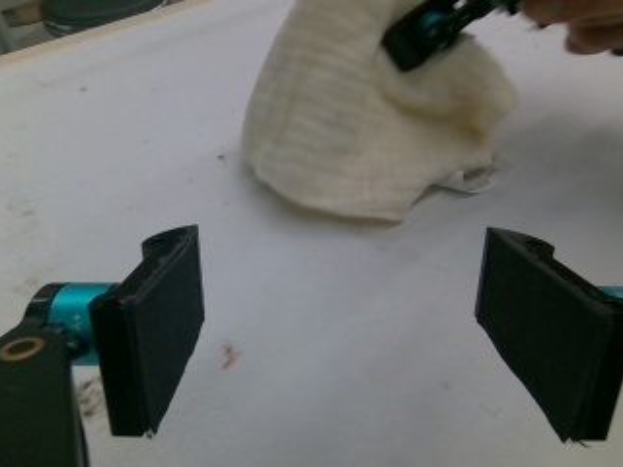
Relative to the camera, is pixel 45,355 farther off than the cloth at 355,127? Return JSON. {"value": false}
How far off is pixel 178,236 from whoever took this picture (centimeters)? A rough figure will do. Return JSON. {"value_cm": 10}
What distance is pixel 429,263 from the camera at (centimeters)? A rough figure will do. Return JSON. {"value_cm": 21}
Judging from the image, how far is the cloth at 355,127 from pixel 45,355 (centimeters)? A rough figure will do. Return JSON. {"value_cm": 19}
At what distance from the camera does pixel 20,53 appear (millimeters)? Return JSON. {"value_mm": 378}
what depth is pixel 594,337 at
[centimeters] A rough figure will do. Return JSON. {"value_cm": 7}
